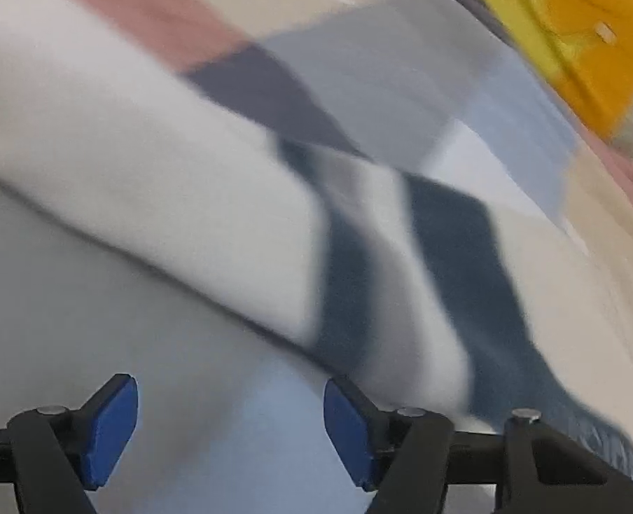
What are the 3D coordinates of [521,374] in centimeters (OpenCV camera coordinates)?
(14.0, 7.7, 33.0)

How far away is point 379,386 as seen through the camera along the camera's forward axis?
0.899ft

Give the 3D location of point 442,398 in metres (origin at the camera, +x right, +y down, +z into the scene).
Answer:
(0.073, 0.079, 0.287)

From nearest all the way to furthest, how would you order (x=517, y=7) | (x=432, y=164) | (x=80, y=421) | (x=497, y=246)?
(x=80, y=421), (x=497, y=246), (x=432, y=164), (x=517, y=7)

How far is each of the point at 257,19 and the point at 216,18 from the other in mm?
43

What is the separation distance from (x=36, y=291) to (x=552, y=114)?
2.325ft

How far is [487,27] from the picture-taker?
70.6cm

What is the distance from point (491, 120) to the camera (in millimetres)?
583

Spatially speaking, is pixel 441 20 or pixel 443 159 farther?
pixel 441 20

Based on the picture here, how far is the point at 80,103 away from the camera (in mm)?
218

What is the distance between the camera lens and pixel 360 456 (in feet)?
0.357

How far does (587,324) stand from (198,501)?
0.370 metres

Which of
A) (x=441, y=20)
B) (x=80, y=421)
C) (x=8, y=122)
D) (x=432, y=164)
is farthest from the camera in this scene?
(x=441, y=20)

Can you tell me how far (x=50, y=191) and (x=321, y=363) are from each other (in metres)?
0.160

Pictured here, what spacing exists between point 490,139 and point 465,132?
51 mm

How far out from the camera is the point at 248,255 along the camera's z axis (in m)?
0.245

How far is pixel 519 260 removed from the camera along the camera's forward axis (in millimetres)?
390

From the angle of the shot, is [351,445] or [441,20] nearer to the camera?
[351,445]

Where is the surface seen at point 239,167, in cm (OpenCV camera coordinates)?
(-3.6, -4.4, 25.0)

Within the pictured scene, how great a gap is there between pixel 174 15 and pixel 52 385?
0.961 ft

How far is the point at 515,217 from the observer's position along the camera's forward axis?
16.65 inches

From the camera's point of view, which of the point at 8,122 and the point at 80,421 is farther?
the point at 8,122

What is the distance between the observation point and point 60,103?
0.216m
